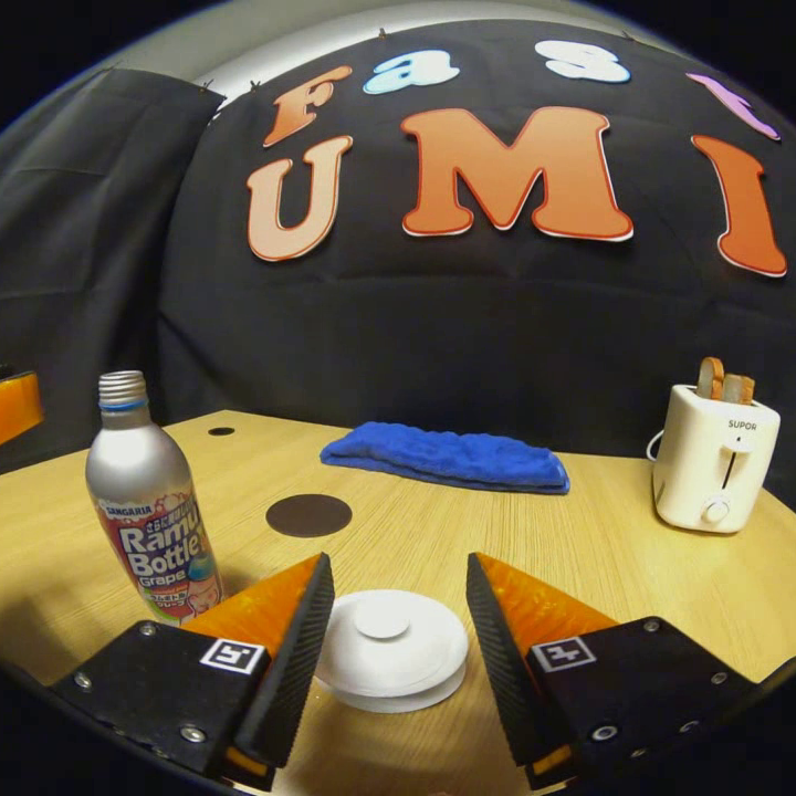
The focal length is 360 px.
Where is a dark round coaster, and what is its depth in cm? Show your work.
Position in the image: (310, 514)
Edge pixels: (265, 516), (352, 516)
Size in pixels = 352 - 265 = 87 px
Actual size ≈ 8.7 cm
Depth = focal length × actual size / size in pixels = 360 × 8.7 / 87 = 36.0 cm
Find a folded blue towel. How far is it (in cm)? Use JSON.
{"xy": [448, 458], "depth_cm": 43.9}
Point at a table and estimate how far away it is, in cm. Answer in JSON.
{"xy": [593, 552], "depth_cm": 27.1}
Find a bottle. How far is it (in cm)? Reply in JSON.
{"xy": [149, 504], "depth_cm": 13.5}
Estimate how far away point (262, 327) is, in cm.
64.6
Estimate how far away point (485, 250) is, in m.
0.44
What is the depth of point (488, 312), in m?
0.48
